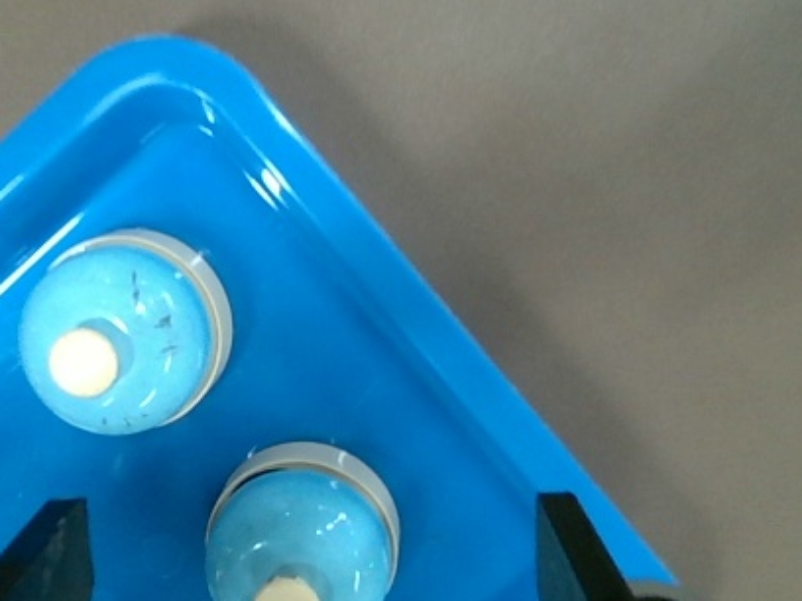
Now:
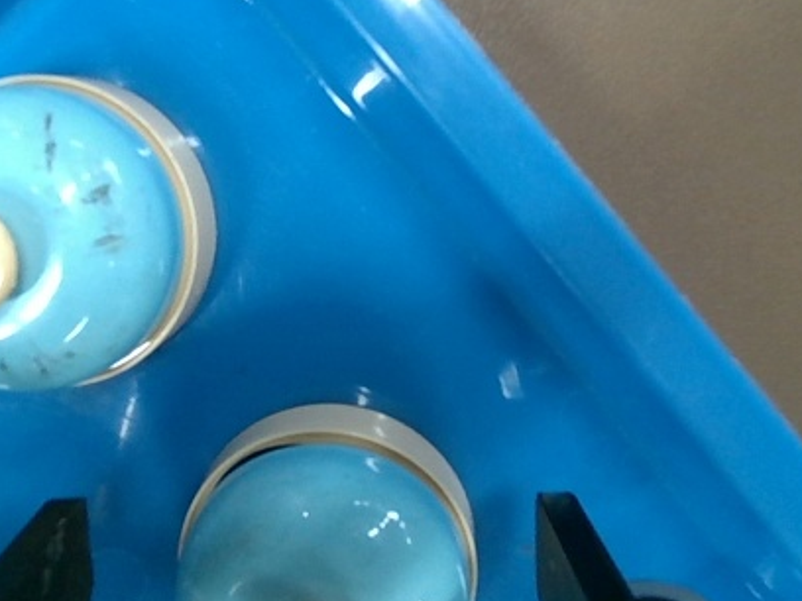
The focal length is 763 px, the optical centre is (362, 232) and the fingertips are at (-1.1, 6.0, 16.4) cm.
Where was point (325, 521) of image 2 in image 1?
[300, 518]
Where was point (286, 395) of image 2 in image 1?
[278, 435]
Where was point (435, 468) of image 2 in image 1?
[373, 486]
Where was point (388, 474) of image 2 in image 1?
[341, 490]
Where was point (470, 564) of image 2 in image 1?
[394, 548]
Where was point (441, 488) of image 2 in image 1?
[376, 499]
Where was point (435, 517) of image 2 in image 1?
[369, 517]
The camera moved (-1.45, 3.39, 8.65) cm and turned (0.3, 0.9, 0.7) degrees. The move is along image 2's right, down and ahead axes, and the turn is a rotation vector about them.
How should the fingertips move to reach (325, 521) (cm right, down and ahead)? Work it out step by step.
Same point in image 1: (300, 518)
Lens distortion: small
Without the rotation = (300, 518) rotated by (-0.3, -0.9, -0.7) degrees = (291, 524)
Parallax in x = 291 - 325 = -34 px
Pixels from centre = 291 - 362 = -71 px
Depth = (focal length × move right - pixels from centre × move ahead) / parallax = (763 × (-1.45) - (-71) × 8.65) / (-34) = (-1106.35 - (-614.15)) / (-34) = -492.2 / (-34) = 14.5 cm
Right of the camera = (x - centre x) × depth / focal length = (325 - 362) × 14.5 / 763 = -0.7 cm
Down from the camera = (y - centre y) × depth / focal length = (521 - 232) × 14.5 / 763 = 5.5 cm
Offset = (right, down, depth) - fingertips = (-0.7, 5.5, 14.5) - (-1.1, 6.0, 16.4) = (0.4, -0.5, -1.9) cm
Between the fingers? yes
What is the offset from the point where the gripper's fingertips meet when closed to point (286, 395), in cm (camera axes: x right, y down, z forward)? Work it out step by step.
Same point in image 1: (278, 435)
Lens distortion: small
Without the rotation = (278, 435) rotated by (-0.3, -0.9, -0.7) degrees = (268, 441)
Parallax in y = 441 - 395 = 46 px
Pixels from centre = 441 - 232 = 209 px
Depth = (focal length × move down - pixels from centre × move ahead) / parallax = (763 × 3.39 - 209 × 8.65) / 46 = (2586.57 - 1807.85) / 46 = 778.72 / 46 = 16.9 cm
Right of the camera = (x - centre x) × depth / focal length = (286 - 362) × 16.9 / 763 = -1.7 cm
Down from the camera = (y - centre y) × depth / focal length = (395 - 232) × 16.9 / 763 = 3.6 cm
Offset = (right, down, depth) - fingertips = (-1.7, 3.6, 16.9) - (-1.1, 6.0, 16.4) = (-0.6, -2.4, 0.5) cm
Between the fingers? no
